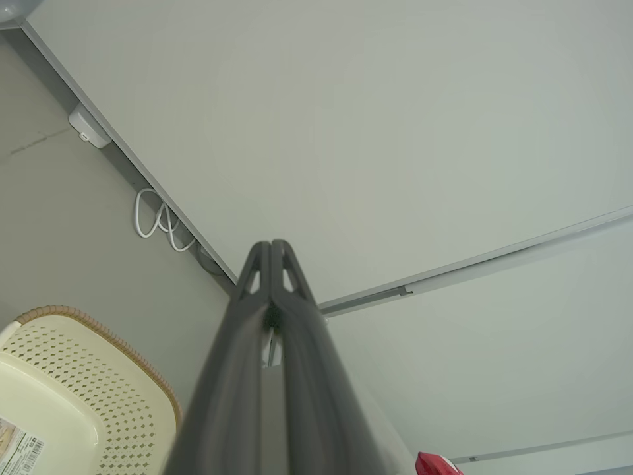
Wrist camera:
> distance camera the point at (424, 72)
Around 616 mm
> How far does the camera sit from the point at (442, 86)?
Around 632 mm
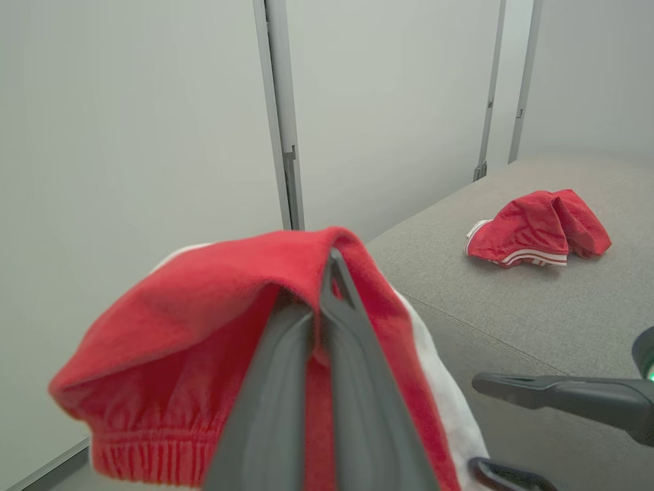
> distance camera the point at (522, 163)
Around 1067 mm
> How far does the camera sit from the point at (364, 110)?
Around 906 mm
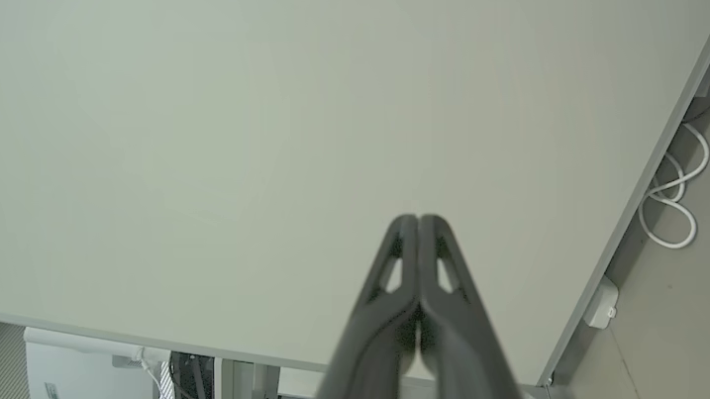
> distance camera the point at (560, 363)
Around 1059 mm
> How far does the camera sit from the point at (245, 352)?
Around 1004 mm
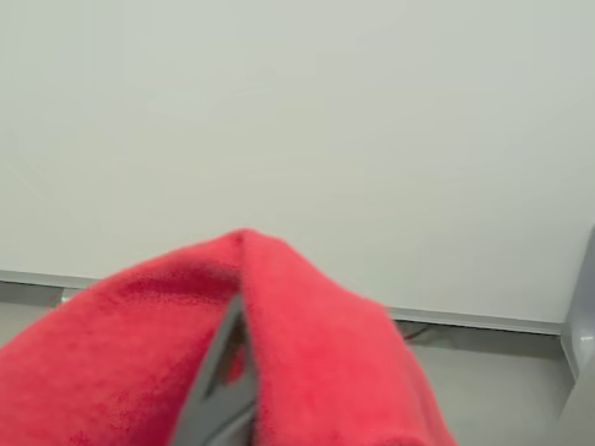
> distance camera the point at (19, 288)
Around 1019 mm
> How far does the camera sit from the point at (391, 264)?
Around 802 mm
